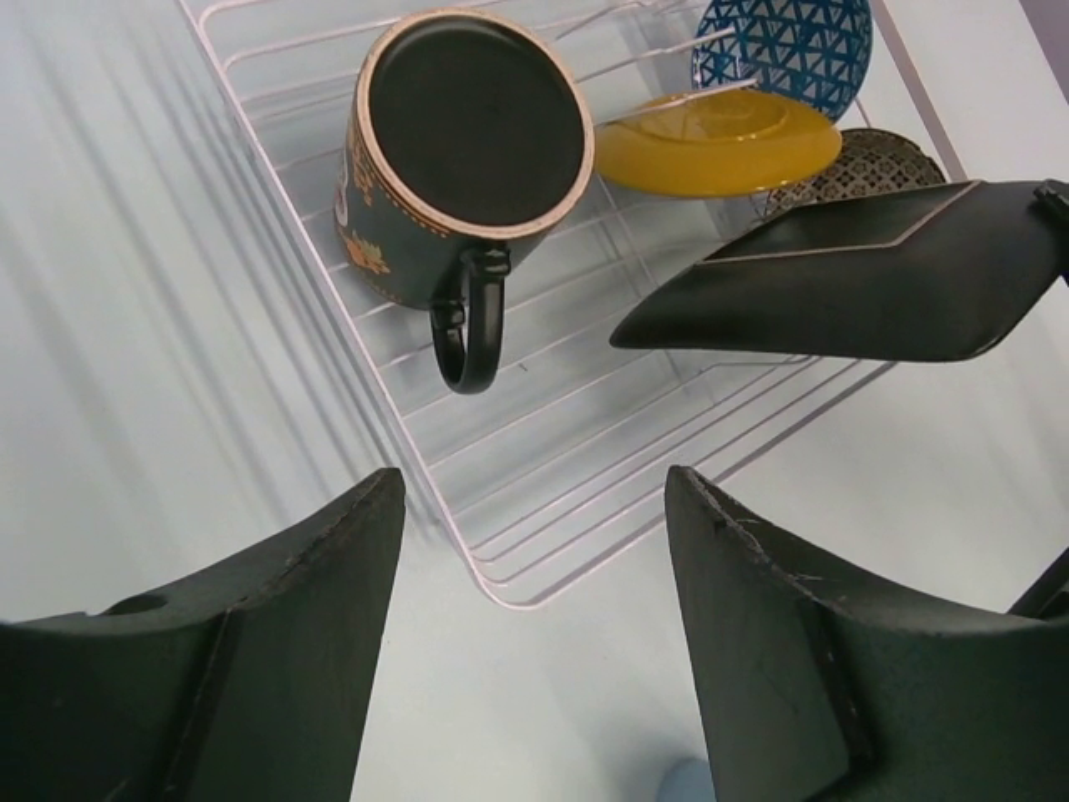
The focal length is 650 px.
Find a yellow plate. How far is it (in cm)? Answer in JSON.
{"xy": [719, 142], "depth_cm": 34.3}
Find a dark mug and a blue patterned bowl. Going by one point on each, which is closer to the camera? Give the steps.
Dark mug: pixel (460, 159), depth ≈ 25.8 cm
Blue patterned bowl: pixel (785, 50), depth ≈ 42.1 cm
Comparison: 25.8 < 42.1
Answer: dark mug
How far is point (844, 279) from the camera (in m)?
0.275
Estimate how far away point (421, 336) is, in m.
0.367
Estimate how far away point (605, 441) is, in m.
0.405
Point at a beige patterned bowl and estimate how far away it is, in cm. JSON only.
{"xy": [861, 164], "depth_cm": 40.4}
